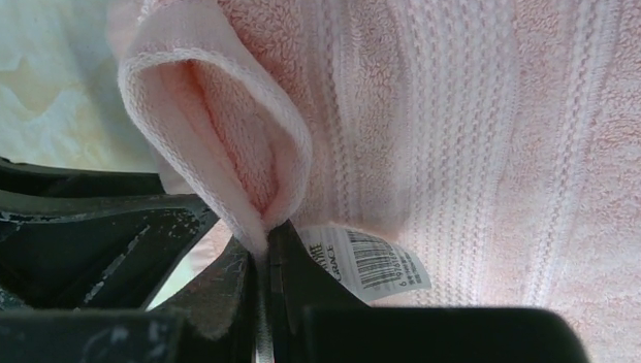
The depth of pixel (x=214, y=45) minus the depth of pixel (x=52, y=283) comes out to -1.4 in.
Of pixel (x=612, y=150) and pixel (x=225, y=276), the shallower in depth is pixel (x=225, y=276).
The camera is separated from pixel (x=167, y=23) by 4.4 in.
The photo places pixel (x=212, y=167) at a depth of 4.8 in.
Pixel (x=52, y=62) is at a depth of 7.8 in.
